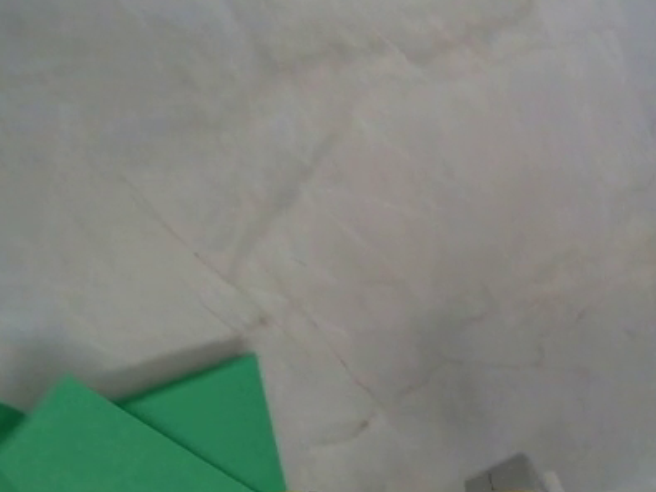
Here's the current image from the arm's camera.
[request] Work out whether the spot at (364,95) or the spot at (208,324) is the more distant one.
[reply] spot at (364,95)
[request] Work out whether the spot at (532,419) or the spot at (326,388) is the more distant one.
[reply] spot at (532,419)
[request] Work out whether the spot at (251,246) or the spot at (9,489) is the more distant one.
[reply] spot at (251,246)
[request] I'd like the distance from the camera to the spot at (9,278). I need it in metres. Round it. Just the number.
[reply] 0.17
